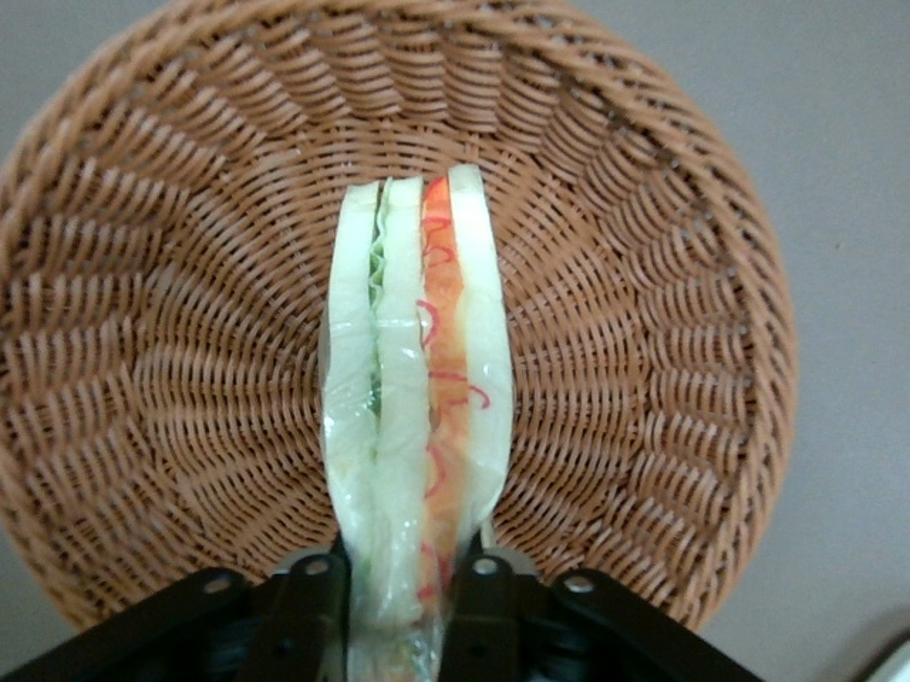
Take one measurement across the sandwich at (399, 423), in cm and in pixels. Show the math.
True size ≈ 4.9 cm
Endpoints: (323, 423), (512, 423)
Size in the image = 512 - 323 = 189 px
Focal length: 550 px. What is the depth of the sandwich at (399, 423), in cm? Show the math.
Distance = focal length × true size / size in the image = 550 × 4.9 / 189 = 14.3 cm
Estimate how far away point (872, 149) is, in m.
0.230
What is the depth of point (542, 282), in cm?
22.1
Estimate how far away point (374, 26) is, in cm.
17.6
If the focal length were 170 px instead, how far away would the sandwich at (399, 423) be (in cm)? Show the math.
Distance = focal length × true size / size in the image = 170 × 4.9 / 189 = 4.4 cm
